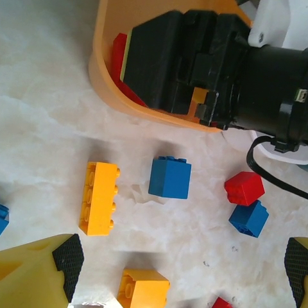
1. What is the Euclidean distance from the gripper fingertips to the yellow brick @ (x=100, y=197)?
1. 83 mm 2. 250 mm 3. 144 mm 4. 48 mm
3
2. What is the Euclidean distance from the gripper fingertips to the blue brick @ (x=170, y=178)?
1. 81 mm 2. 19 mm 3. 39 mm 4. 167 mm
4
